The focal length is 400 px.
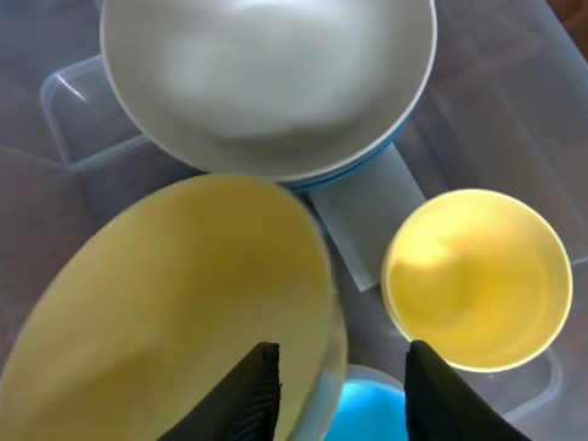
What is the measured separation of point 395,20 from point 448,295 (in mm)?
166

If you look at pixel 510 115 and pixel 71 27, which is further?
pixel 71 27

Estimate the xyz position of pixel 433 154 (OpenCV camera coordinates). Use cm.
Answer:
(10.0, -4.7, 27.8)

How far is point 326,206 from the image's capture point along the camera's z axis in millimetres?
275

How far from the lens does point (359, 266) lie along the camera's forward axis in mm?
266

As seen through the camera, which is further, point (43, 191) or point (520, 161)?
point (43, 191)

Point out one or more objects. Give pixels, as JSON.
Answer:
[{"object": "yellow bowl", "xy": [172, 320]}]

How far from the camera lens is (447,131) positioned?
281mm

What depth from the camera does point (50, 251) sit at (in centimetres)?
28.6

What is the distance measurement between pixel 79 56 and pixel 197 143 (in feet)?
0.53

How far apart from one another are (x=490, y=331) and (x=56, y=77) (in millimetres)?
340

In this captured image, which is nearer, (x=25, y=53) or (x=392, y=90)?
(x=392, y=90)

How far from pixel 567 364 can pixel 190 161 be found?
0.868 feet

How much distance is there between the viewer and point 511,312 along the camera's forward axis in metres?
0.18

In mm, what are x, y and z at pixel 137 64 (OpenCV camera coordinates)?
(-81, -82, 216)

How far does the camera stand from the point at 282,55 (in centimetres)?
26.9

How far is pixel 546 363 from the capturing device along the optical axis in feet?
0.80

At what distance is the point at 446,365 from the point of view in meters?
0.08
